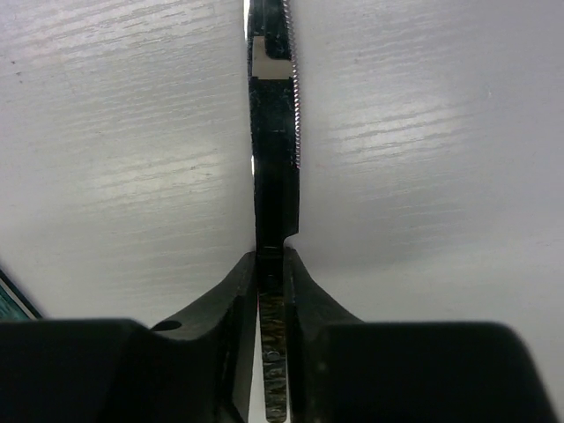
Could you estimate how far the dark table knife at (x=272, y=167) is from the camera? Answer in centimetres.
12.2 centimetres

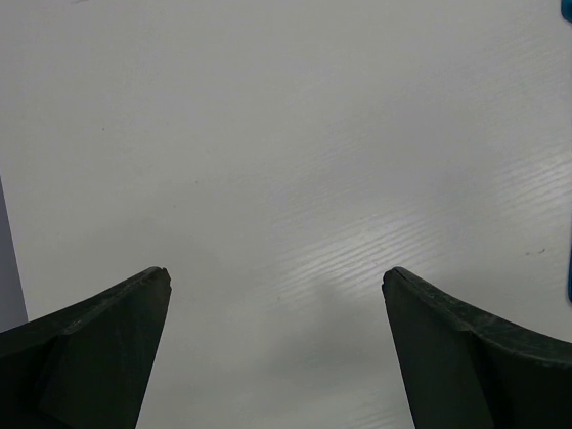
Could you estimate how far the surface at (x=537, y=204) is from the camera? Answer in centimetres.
21.8 centimetres

